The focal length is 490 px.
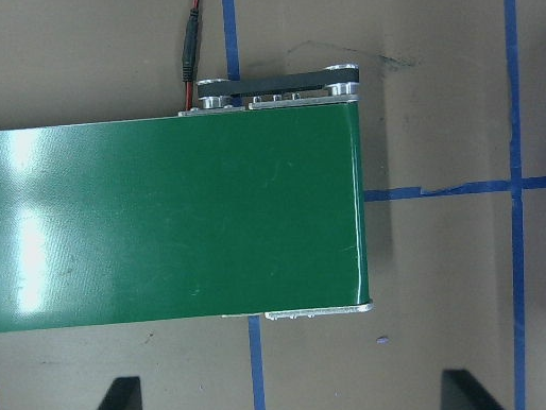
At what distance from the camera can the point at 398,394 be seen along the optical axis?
45.3 centimetres

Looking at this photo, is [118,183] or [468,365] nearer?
[118,183]

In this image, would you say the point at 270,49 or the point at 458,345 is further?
the point at 458,345

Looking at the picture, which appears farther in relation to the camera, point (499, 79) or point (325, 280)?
point (499, 79)

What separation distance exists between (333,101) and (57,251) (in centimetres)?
23.1

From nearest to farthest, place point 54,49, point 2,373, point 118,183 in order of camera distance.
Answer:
point 118,183 < point 54,49 < point 2,373

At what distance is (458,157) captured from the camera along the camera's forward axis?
432mm

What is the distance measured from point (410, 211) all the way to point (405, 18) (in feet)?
0.542

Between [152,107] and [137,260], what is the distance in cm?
13.7

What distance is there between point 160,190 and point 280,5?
18.9 cm

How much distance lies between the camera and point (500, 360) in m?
0.454

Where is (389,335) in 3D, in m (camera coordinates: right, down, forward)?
(0.104, 0.117, 0.447)

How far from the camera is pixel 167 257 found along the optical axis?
0.362 meters

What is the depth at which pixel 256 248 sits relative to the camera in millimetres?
363

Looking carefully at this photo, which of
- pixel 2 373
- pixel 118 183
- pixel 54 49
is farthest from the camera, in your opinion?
pixel 2 373

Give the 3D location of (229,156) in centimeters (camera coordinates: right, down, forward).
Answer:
(-3.1, -3.5, 35.7)

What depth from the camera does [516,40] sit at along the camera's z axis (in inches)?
16.65

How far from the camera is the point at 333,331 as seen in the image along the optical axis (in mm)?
445

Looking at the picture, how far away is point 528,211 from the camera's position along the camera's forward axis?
0.440 meters

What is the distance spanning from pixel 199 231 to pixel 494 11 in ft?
1.014

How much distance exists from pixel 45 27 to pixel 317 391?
0.398 m

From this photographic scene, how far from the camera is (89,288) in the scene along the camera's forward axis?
362 mm

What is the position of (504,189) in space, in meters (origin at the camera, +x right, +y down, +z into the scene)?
(0.202, -0.014, 0.437)
